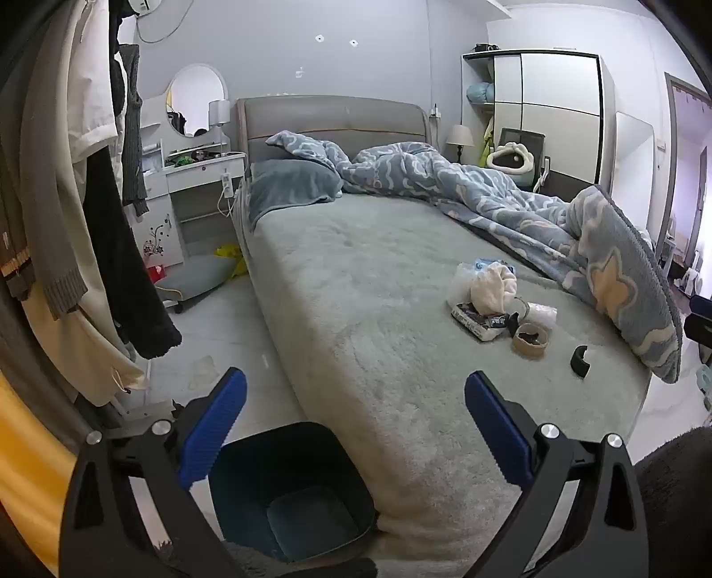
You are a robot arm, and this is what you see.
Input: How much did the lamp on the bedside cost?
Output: Can't tell from the photo.
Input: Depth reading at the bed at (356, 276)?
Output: 0.51 m
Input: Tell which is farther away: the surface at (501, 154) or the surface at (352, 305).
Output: the surface at (501, 154)
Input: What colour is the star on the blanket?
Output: The star is a tan-orange colour.
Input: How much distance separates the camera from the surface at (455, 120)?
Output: 2.19 m
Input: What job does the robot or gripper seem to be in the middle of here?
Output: It seems to be tidying up the bedroom, perhaps clearing the small items off the bed.
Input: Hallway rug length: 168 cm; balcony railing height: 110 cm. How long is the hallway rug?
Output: The hallway rug is 168 cm long.
